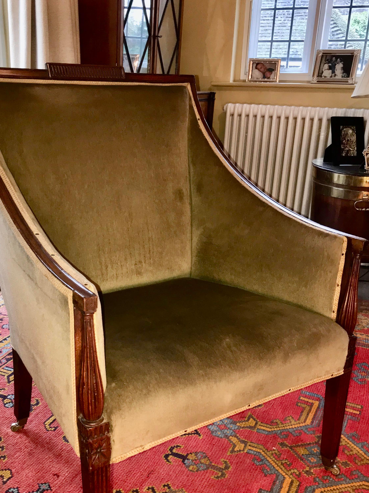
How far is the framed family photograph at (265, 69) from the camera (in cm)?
312.9
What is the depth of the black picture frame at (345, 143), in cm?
242.2
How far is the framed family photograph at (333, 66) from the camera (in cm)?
294.5
